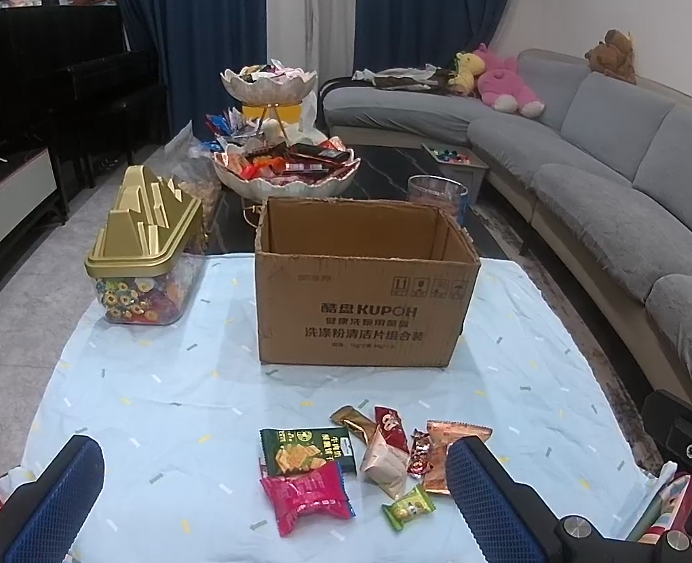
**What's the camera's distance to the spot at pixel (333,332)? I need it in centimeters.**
45.6

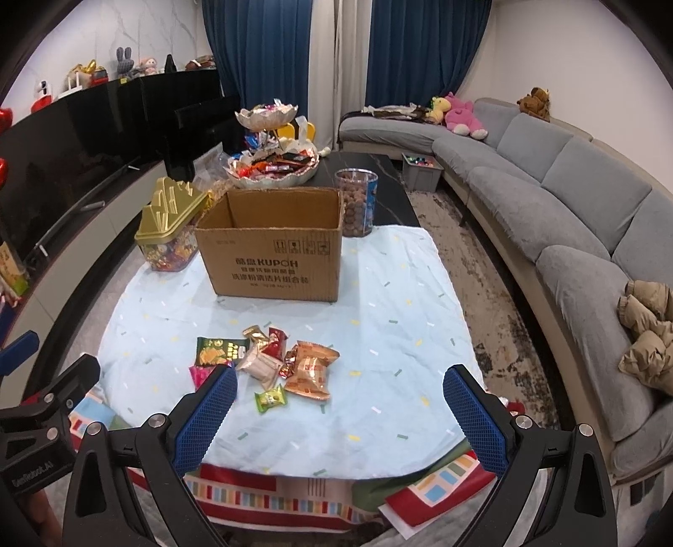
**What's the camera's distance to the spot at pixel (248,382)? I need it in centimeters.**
34.5

